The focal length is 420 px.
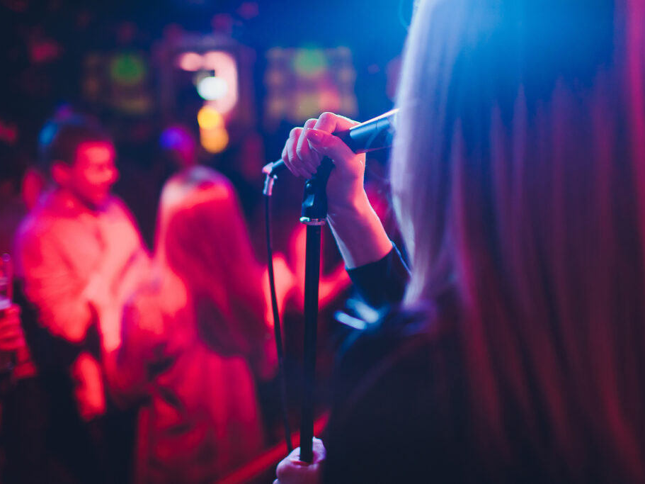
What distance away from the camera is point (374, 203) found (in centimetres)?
116

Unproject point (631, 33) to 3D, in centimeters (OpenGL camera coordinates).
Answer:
(30, 21, -43)

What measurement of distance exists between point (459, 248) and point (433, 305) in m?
0.06

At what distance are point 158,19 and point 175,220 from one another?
1.29 meters

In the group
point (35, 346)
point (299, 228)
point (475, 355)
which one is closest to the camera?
point (475, 355)

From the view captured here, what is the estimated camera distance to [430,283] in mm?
449

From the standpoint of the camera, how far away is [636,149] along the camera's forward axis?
1.40 feet

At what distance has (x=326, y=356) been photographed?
288 centimetres

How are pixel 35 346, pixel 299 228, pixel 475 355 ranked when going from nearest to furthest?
1. pixel 475 355
2. pixel 35 346
3. pixel 299 228

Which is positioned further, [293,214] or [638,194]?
[293,214]

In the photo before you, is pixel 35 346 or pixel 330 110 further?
pixel 330 110

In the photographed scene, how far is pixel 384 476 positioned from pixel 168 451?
2.60 meters

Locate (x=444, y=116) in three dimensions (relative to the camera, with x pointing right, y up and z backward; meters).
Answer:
(0.13, 0.14, -0.46)

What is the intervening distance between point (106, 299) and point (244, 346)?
91cm

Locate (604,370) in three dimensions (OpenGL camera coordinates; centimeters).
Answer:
(28, -13, -42)

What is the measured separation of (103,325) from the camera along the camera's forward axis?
2.46 metres

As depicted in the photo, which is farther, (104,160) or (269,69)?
(269,69)

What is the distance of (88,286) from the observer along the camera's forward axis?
2413 mm

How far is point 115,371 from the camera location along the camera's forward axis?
251cm

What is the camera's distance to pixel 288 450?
877mm

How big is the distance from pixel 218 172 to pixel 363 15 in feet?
4.88

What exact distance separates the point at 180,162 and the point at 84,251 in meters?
0.83

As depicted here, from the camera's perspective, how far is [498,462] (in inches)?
16.5
